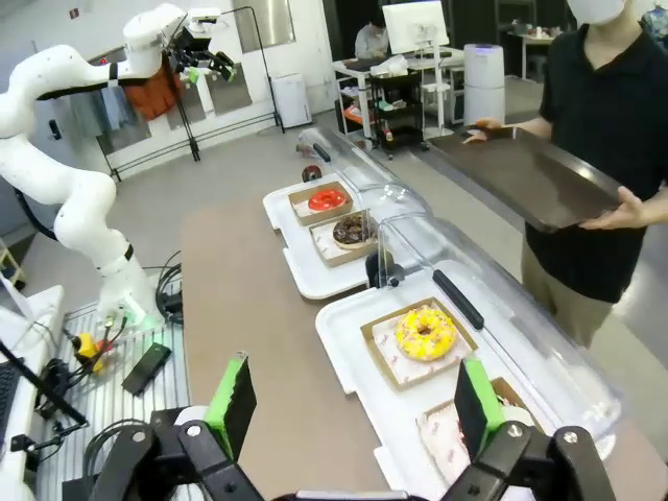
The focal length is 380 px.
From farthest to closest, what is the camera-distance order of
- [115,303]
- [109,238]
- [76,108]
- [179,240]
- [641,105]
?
1. [76,108]
2. [179,240]
3. [115,303]
4. [109,238]
5. [641,105]

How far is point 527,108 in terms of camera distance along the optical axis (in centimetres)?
379.0

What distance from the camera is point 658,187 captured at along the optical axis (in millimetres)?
511

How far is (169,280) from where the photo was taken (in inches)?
40.32

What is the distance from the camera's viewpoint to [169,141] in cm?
384.1

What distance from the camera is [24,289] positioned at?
2.50 meters

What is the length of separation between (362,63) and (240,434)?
3.60 metres

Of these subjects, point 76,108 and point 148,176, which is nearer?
point 76,108

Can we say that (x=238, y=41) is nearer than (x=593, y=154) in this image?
No

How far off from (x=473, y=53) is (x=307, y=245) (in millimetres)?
2920

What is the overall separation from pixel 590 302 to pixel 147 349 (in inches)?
44.11

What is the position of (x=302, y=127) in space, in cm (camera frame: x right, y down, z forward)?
(-35.7, -145.8, 401.4)

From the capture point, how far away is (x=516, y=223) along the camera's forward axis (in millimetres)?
2122

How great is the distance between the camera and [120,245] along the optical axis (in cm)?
85.6

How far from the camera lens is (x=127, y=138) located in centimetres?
361.6

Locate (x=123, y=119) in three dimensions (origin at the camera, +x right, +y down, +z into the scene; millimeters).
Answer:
(-2193, -1458, 3335)

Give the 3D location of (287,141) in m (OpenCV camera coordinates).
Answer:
(-0.474, -1.193, 3.684)

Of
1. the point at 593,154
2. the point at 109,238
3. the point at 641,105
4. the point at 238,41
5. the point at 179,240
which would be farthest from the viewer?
the point at 238,41

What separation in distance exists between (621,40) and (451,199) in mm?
2013

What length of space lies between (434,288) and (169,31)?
0.81 meters

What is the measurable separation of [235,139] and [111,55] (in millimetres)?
1738

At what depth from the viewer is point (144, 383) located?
2.546 feet

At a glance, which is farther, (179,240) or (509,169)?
(179,240)
